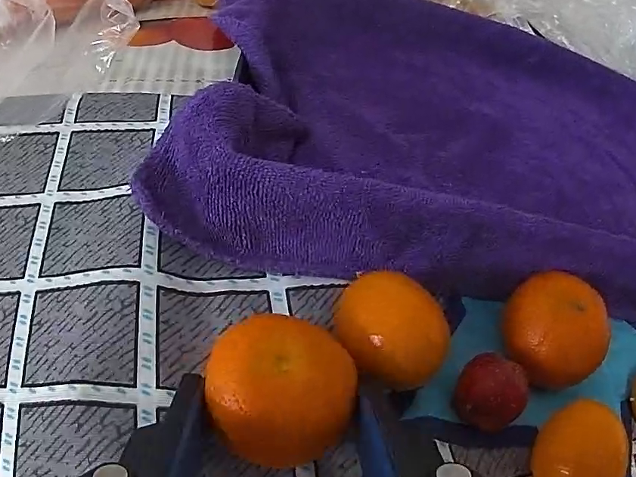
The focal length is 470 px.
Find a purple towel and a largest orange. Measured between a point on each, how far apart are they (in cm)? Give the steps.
Purple towel: at (440, 145), depth ≈ 20.6 cm
Largest orange: at (280, 384), depth ≈ 10.2 cm
Offset across the image ≈ 11.4 cm
Depth offset = 20.6 - 10.2 = 10.4 cm
Straight-line distance = √(offset across the image² + depth offset²) = √(11.4² + 10.4²) = 15.4 cm
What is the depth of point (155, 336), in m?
0.131
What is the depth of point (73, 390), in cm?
11.8
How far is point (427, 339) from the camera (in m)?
0.117
